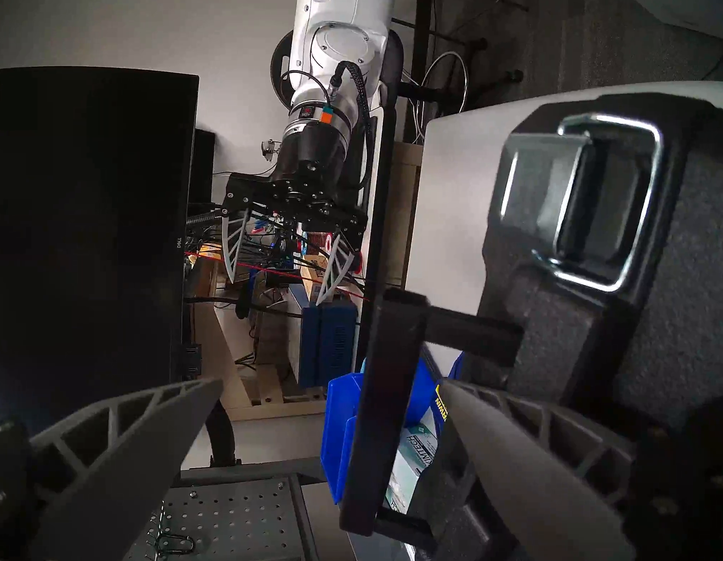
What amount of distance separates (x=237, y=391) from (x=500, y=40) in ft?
6.014

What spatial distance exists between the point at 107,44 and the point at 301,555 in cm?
251.8

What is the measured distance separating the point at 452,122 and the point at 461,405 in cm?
51.2

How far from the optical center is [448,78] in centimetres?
175.8

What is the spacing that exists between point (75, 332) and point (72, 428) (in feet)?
1.368

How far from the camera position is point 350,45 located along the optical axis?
0.380 m

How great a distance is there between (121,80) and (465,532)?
678 mm

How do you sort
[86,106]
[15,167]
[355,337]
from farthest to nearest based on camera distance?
1. [355,337]
2. [86,106]
3. [15,167]

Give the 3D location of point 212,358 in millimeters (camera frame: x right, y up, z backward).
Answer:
(-356, -189, -797)

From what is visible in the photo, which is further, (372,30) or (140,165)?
(140,165)

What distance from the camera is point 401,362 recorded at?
12.4cm

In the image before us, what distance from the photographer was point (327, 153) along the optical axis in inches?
12.11

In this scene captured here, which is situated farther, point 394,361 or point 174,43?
point 174,43

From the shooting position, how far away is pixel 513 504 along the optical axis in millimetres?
75

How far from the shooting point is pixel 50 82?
1.362 ft

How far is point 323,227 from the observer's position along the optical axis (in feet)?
1.212

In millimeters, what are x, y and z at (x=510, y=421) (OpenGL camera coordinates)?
(36, -33, -80)

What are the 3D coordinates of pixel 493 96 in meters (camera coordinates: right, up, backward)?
(0.628, 0.861, -1.583)

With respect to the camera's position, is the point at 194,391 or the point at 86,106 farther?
the point at 86,106

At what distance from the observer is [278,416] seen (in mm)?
909

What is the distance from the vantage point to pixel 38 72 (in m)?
0.409

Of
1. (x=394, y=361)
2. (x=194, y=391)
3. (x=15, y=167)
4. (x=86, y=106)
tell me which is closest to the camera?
(x=194, y=391)

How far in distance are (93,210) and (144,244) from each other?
84 millimetres
